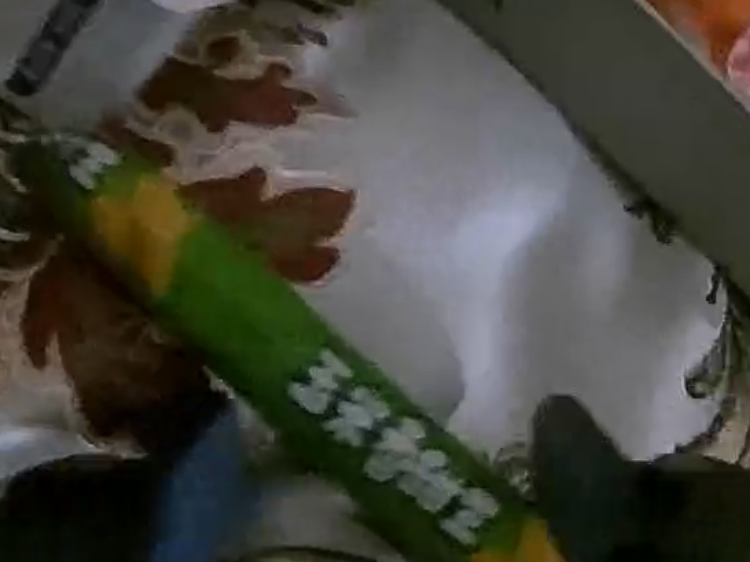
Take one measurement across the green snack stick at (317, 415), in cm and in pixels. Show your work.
Actual span ≈ 1.8 cm
Opposite edges: (289, 447), (368, 360)
Span in pixels = √((368 - 289)² + (447 - 360)²) = 118 px
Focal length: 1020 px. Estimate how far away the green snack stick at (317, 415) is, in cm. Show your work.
Distance = focal length × actual span / span in pixels = 1020 × 1.8 / 118 = 15.6 cm
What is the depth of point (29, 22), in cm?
16.1
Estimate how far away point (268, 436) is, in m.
0.158
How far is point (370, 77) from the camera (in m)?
0.205
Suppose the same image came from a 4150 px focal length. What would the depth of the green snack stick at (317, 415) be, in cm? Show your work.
Distance = focal length × actual span / span in pixels = 4150 × 1.8 / 118 = 63.3 cm
